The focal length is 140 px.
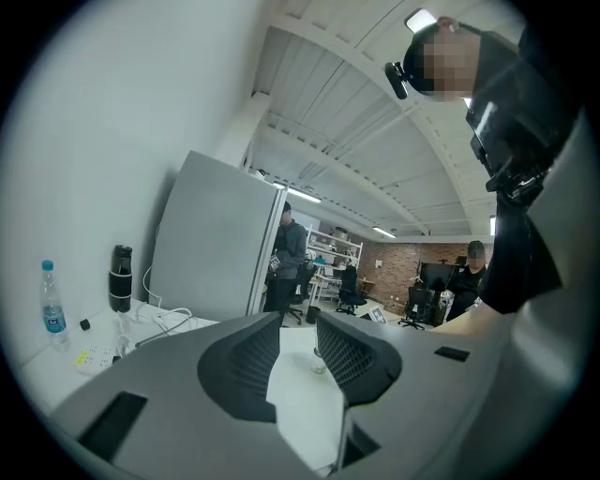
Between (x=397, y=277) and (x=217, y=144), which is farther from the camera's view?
(x=397, y=277)

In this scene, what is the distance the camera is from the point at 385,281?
4773 mm

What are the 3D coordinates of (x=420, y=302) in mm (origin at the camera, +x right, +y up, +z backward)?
(2633, -1395, -2423)

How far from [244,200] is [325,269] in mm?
3376

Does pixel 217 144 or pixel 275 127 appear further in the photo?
pixel 275 127

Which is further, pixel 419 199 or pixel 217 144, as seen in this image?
pixel 419 199

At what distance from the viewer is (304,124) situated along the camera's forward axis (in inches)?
68.04

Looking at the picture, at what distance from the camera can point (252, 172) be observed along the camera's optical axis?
3303 mm

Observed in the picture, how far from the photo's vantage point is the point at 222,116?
0.85 meters

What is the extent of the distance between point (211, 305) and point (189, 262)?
0.777 ft

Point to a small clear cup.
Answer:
[319, 361]

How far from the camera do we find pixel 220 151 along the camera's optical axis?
1.11 m

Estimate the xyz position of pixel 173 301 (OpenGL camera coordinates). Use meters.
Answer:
(-0.591, -0.292, -0.502)

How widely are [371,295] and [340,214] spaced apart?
3.52 m

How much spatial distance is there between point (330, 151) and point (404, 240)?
4199 mm

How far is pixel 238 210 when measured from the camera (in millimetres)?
659

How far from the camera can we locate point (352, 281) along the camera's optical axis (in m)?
3.21

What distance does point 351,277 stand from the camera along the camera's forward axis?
322.7cm
